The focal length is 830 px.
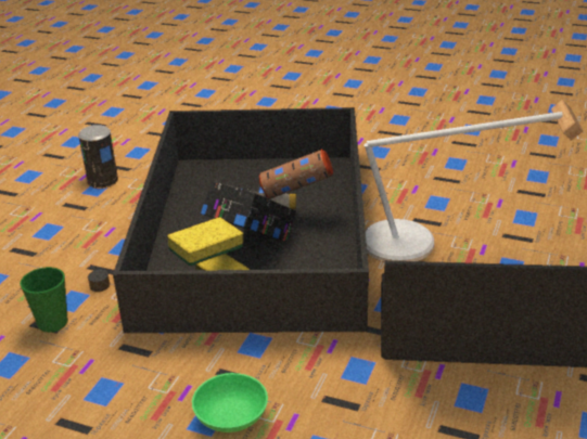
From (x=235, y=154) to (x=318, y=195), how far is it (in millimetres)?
244

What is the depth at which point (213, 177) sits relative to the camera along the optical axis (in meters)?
1.791

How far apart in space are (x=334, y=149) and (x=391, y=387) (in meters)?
0.723

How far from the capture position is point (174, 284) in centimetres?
130.8

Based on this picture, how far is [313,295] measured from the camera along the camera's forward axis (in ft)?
4.306

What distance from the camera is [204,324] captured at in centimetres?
135.0

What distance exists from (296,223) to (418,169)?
335mm

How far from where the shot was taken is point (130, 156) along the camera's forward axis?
1889mm

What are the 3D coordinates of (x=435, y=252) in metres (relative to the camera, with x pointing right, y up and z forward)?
(0.262, -0.060, 1.535)

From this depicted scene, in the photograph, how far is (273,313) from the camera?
52.53 inches

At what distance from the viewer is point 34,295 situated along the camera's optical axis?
51.90 inches

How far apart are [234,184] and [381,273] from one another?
0.430 metres

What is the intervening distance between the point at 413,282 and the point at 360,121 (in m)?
0.889

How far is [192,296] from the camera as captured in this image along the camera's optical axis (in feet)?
4.329

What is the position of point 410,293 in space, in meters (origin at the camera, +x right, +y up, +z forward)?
(0.168, -0.105, 1.190)

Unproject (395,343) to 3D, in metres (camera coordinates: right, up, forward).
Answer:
(0.155, -0.188, 1.262)

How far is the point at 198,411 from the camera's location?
1.183m
